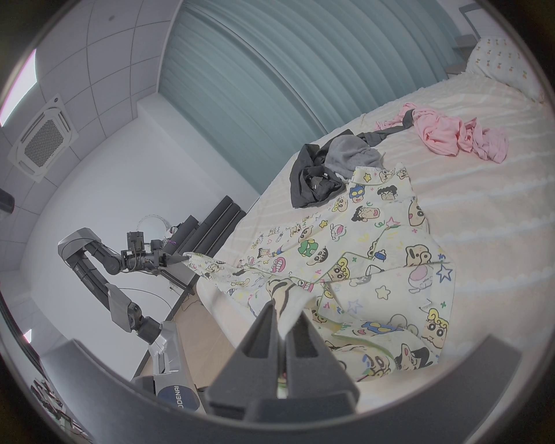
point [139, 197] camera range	6 ft.
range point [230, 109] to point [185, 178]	4 ft.
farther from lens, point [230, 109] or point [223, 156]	Point [223, 156].
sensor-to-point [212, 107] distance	6 ft.
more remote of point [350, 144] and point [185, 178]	Point [185, 178].
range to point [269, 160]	7 ft.
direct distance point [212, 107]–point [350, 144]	7 ft.
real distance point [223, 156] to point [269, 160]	3 ft.
